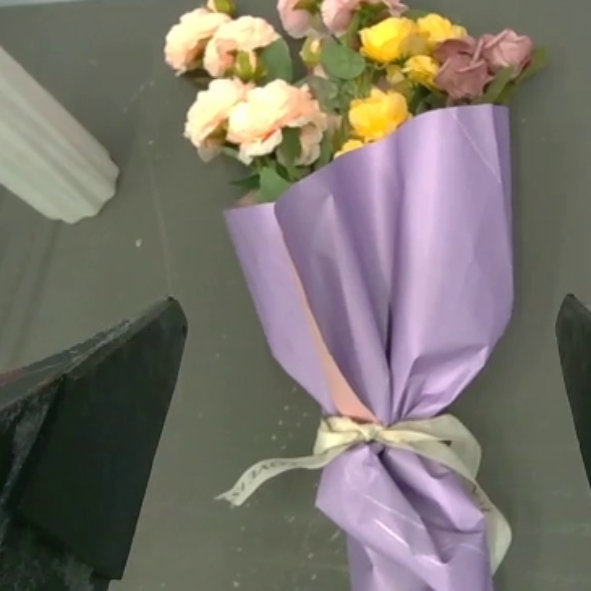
Should the gripper move to the right or to the left in order to pull away from the purple paper wrap near (402, 271)?
left
Down or up in the picture: which way must the purple paper wrap near (402, 271) go to end up at the cream ribbon near (402, 444)?
down
Which horizontal direction in the frame should the gripper slide to line up with the cream ribbon near (402, 444)?
right
Is 5cm of forward travel enough to carry the fingertips beyond the point where they line up with the cream ribbon near (402, 444)? Return a boolean.
false
